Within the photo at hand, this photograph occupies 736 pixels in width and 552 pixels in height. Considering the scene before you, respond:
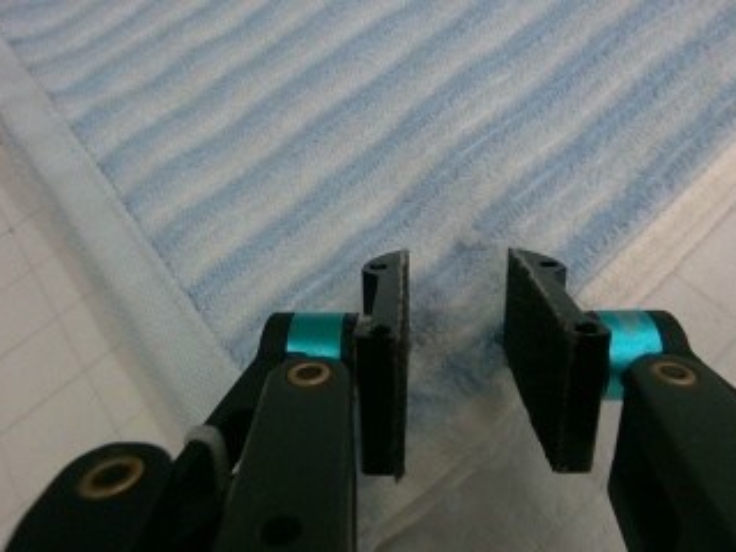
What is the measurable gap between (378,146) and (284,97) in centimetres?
3.8

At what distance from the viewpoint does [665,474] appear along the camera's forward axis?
5.1cm

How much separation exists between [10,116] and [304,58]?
10.4cm

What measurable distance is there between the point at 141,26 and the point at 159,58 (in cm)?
2.4

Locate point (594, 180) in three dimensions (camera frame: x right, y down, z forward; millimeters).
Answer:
(57, -24, 122)

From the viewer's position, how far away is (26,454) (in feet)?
0.391

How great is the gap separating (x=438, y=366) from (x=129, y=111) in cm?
13.2

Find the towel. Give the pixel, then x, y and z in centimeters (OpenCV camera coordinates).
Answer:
[380, 148], at (0.4, -3.5, 13.8)

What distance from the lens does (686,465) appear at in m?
0.047

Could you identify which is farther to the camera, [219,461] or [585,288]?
[585,288]

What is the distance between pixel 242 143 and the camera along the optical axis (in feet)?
0.491

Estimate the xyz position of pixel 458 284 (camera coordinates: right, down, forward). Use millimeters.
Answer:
(21, 2, 116)

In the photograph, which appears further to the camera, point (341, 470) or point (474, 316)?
point (474, 316)

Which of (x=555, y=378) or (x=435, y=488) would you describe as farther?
(x=435, y=488)

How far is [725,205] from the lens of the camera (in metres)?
0.114

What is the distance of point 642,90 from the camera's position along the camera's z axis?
0.432ft

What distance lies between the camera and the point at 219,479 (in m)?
0.065

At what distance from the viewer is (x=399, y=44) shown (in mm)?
156
